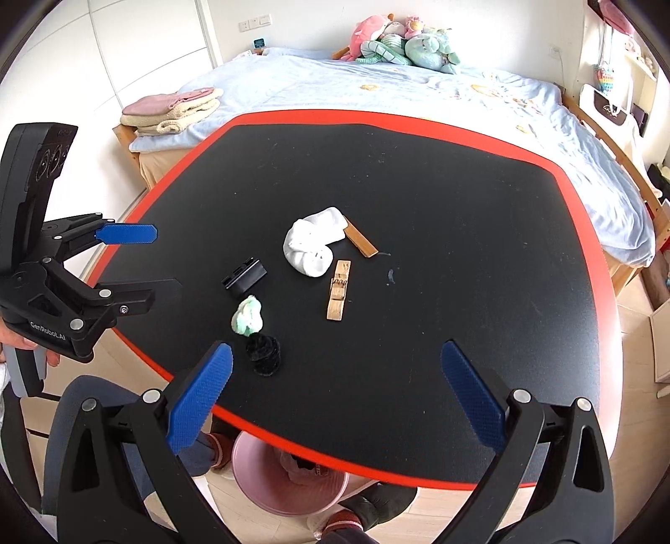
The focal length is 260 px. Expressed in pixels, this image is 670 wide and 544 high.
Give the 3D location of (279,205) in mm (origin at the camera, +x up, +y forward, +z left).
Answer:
(78, 295, 65)

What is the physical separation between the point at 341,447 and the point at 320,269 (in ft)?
0.49

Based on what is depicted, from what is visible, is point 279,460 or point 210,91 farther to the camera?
point 210,91

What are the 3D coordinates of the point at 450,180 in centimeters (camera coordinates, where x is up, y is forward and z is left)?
(11.8, 29.8, -15.1)

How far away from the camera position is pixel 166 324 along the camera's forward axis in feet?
0.72

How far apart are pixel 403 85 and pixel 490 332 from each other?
900 mm

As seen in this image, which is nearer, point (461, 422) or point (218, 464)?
point (461, 422)

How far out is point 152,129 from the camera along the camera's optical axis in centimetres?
66.1

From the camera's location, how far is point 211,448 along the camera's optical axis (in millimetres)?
394

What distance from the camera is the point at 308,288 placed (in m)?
0.23

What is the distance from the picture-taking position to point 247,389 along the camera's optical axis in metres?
0.18

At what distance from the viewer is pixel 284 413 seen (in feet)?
0.56

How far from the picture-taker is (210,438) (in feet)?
1.39

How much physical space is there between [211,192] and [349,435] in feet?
1.13

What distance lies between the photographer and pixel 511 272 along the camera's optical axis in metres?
0.22

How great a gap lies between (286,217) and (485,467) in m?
0.31

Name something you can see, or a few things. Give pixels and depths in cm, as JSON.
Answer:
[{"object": "wad", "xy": [248, 317], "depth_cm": 19.8}, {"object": "pink bin", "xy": [286, 484], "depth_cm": 42.7}]

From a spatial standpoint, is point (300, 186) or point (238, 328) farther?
point (300, 186)
